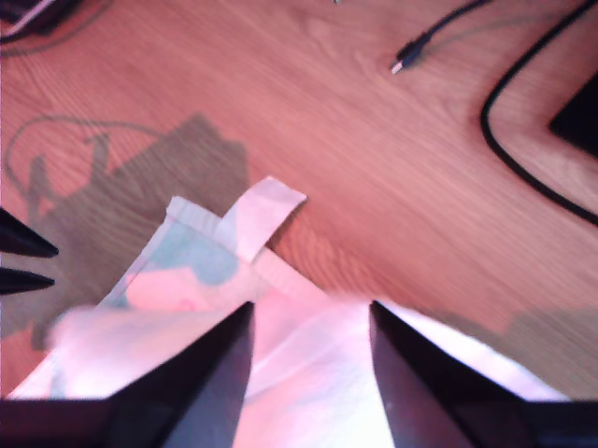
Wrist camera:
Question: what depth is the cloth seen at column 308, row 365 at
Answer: 198 mm

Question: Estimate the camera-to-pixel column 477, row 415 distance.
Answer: 66 mm

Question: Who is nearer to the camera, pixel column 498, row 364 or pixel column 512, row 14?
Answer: pixel column 498, row 364

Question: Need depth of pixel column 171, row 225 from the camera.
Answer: 240 mm

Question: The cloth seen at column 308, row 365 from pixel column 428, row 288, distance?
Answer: 67 mm

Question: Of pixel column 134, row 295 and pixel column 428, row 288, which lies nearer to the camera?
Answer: pixel column 428, row 288

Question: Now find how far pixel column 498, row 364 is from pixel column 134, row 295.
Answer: 186 mm

